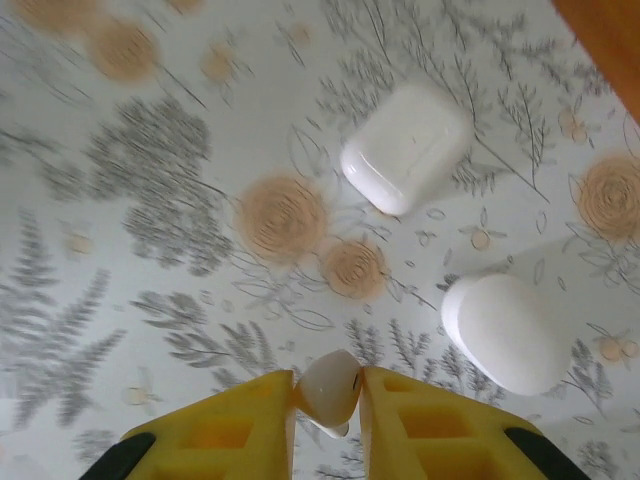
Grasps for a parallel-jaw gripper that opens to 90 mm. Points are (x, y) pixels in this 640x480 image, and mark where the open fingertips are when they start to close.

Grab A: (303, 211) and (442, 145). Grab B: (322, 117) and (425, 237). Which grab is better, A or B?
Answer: B

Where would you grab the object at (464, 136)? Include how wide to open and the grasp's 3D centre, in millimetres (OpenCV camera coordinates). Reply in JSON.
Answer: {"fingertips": [[351, 104], [451, 198]], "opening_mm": 65, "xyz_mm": [38, -42, 184]}

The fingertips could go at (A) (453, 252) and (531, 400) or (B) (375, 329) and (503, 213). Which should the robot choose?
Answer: A

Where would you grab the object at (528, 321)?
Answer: [[447, 374], [538, 281]]

